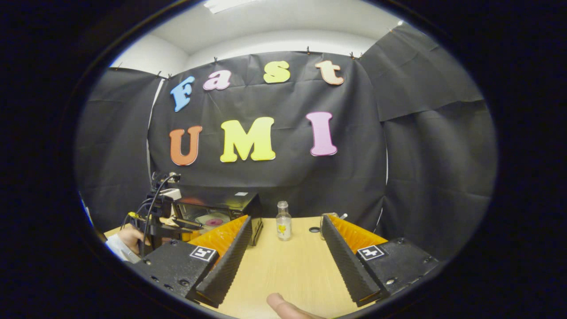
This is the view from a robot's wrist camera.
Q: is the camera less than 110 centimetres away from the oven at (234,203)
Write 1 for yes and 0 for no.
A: 1
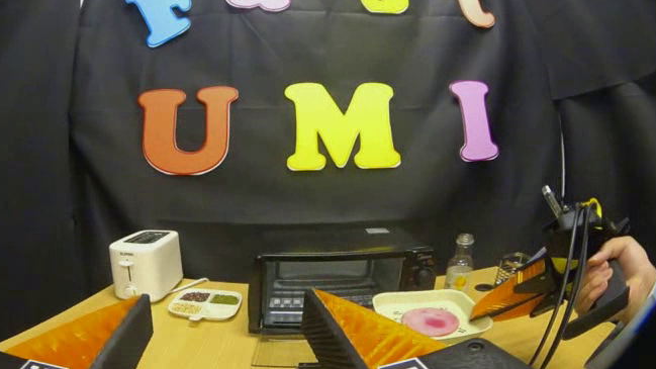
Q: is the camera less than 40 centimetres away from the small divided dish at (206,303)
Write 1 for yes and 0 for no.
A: 0
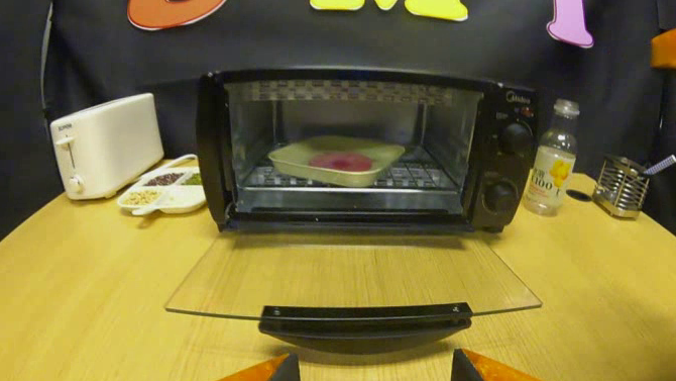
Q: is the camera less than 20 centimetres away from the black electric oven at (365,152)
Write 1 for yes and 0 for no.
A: 0
